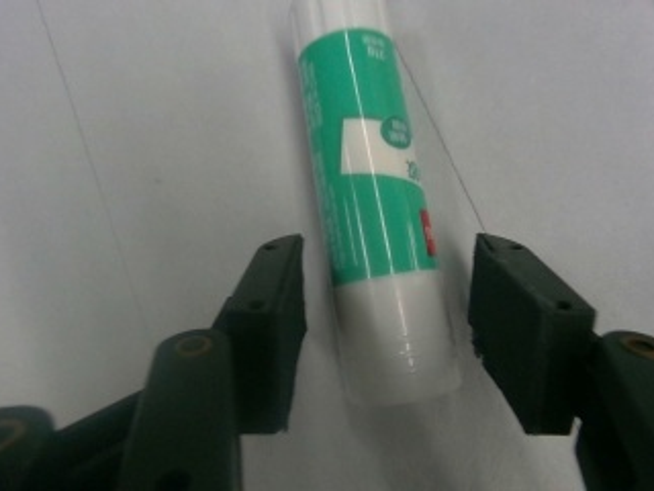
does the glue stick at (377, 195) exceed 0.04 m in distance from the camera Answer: Yep
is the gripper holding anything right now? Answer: no, jaws open around a tube
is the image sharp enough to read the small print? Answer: No, it's a bit soft and grainy, so the small print isn't legible.
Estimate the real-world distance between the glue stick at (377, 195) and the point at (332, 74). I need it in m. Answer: The estimated distance from the point at (332, 74) to the glue stick at (377, 195) is 0.029 m.
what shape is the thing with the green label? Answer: a cylinder
